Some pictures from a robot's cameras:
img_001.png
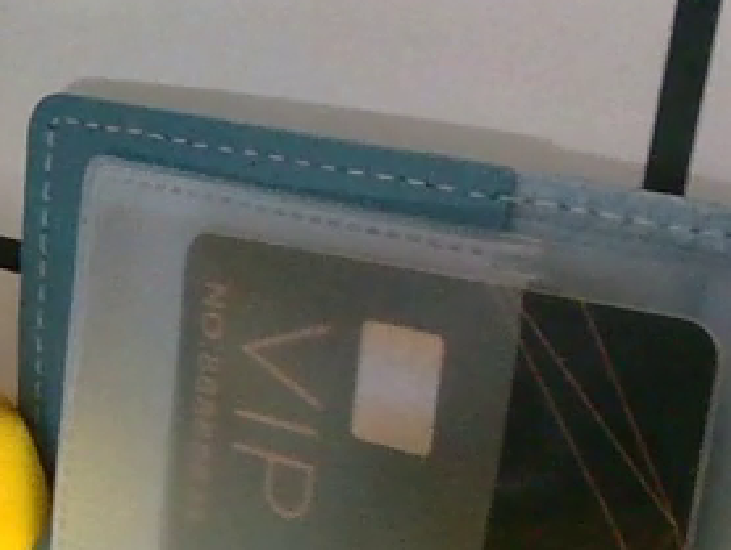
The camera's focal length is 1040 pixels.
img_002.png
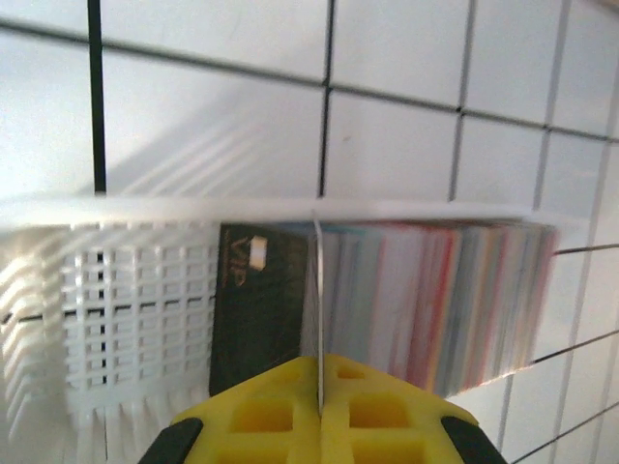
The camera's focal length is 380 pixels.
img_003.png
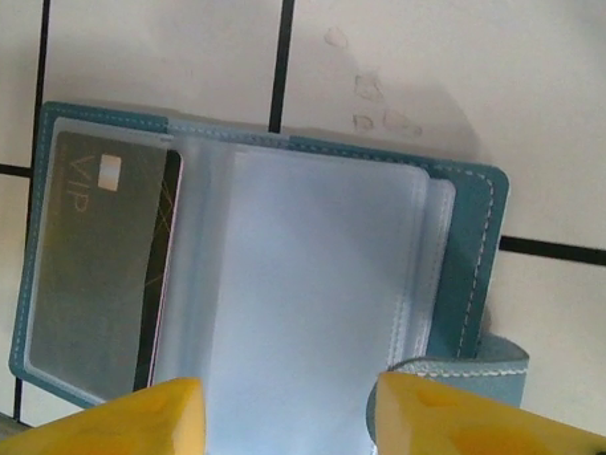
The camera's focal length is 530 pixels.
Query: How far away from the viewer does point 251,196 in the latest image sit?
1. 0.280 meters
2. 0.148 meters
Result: 2.
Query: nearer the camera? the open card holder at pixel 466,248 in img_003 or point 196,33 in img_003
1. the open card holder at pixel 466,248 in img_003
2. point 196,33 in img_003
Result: 1.
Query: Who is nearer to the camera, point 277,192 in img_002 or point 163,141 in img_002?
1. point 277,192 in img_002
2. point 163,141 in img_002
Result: 2.
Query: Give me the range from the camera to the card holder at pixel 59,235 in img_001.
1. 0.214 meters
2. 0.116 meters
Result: 2.
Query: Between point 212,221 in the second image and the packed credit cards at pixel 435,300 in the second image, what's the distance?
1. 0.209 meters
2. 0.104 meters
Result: 2.
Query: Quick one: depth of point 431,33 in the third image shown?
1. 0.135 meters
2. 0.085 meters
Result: 1.
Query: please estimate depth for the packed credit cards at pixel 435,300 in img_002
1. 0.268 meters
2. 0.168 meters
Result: 2.
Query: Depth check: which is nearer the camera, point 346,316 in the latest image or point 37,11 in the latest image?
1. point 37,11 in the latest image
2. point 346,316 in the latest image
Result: 2.
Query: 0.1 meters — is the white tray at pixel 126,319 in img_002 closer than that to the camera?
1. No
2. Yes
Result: 1.
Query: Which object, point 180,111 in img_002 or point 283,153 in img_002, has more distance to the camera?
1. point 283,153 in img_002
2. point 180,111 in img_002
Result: 1.
